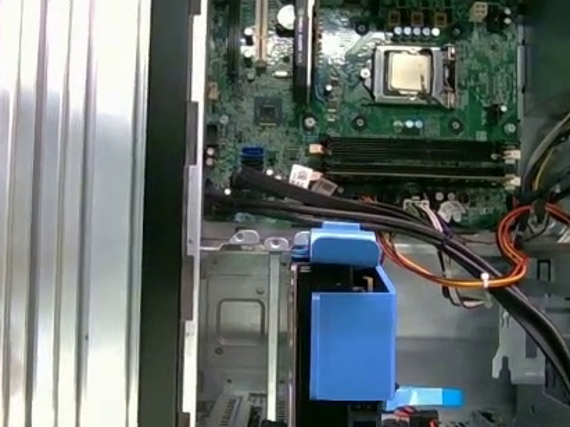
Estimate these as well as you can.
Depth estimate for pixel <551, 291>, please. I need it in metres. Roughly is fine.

Pixel <551, 291> is at a depth of 0.36 m.

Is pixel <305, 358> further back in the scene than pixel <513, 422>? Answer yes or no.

No

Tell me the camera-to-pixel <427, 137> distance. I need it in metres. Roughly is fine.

The range from the camera to pixel <427, 137> is 0.42 m.

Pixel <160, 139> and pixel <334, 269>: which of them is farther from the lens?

Comparing pixel <334, 269> and pixel <160, 139>, the more distant object is pixel <160, 139>.

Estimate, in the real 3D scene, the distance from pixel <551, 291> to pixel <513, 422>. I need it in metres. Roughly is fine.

From pixel <551, 291> to pixel <513, 422> it is 0.12 m.

